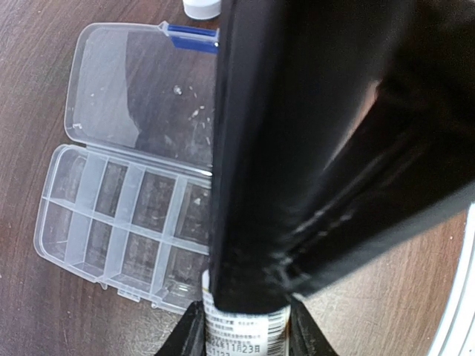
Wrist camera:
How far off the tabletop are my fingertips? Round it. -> Around 3cm
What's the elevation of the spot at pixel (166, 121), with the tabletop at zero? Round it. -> Around 0cm
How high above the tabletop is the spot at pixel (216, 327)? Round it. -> Around 5cm
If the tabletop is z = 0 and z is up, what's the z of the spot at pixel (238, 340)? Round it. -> Around 5cm
